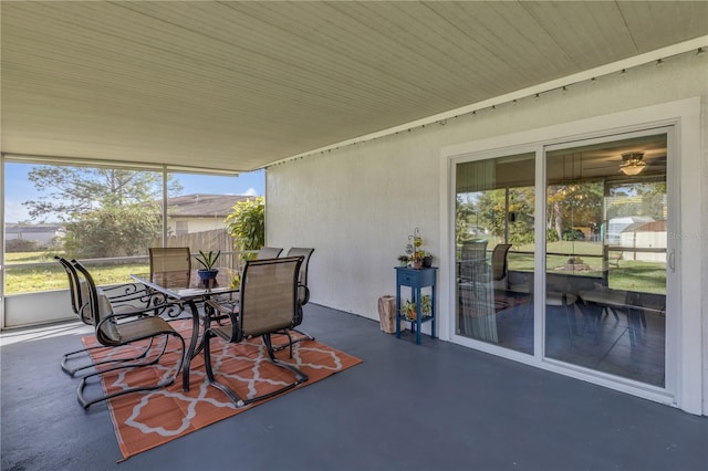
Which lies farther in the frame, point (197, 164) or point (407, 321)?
point (197, 164)

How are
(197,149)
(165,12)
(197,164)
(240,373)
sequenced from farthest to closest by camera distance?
(197,164)
(197,149)
(240,373)
(165,12)

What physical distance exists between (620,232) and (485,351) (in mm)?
1683

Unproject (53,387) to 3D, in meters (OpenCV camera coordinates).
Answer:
(-2.56, 1.30, 2.91)

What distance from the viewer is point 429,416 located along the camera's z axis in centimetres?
241

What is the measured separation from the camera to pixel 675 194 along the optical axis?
246cm

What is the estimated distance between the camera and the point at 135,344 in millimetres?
3953

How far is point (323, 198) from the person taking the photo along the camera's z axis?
18.5ft

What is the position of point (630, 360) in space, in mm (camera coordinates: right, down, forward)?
(2274, 1035, 2816)

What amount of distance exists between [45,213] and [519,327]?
22.3 ft

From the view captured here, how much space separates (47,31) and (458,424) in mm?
3575

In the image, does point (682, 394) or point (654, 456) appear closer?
point (654, 456)

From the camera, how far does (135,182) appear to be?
6062 mm

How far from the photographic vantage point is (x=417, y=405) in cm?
255

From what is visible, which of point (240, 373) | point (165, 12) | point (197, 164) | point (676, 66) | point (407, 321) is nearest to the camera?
point (165, 12)

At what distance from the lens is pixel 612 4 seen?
189 centimetres

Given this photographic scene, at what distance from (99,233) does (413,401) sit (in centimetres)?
576

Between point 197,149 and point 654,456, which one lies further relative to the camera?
point 197,149

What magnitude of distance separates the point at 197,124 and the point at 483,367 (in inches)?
159

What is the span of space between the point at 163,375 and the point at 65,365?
3.65 feet

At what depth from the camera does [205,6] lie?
71.7 inches

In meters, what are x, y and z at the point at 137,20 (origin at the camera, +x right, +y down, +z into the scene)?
(-1.23, -1.22, 1.95)

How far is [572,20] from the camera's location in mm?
2041
